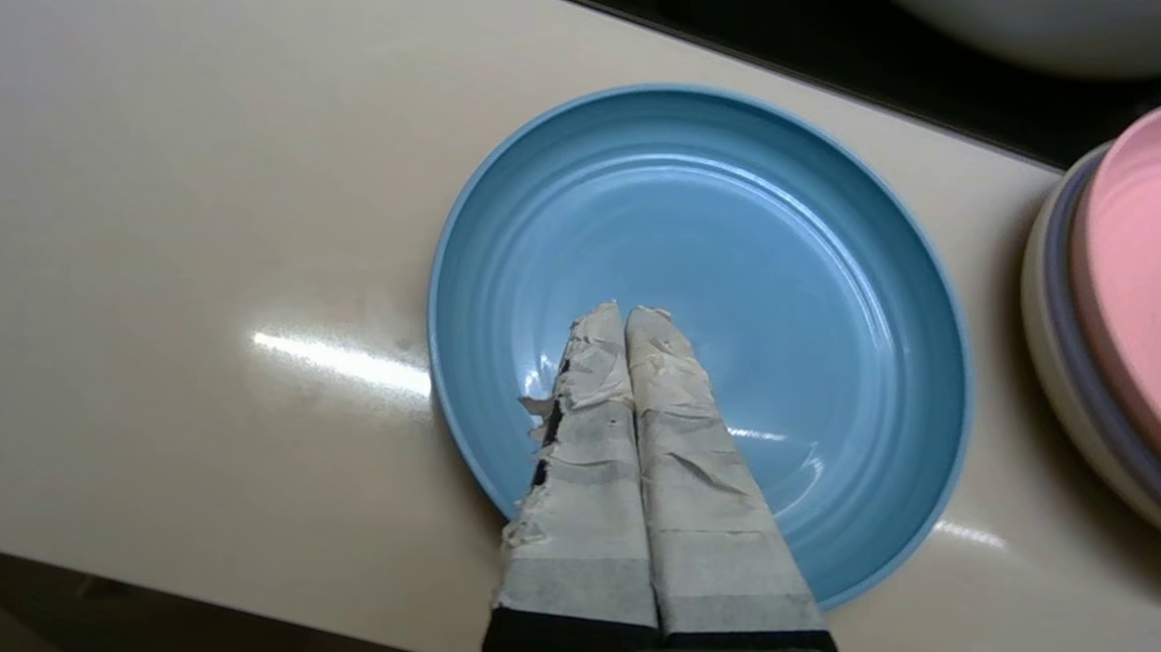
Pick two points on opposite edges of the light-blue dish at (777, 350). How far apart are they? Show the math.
True size ≈ 19.7 cm
Endpoints: (437, 253), (970, 405)
Size in the image = √((970 − 437)² + (405 − 253)²) = 554 px
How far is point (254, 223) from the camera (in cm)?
23.2
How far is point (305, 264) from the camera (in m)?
0.231
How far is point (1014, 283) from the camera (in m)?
0.292
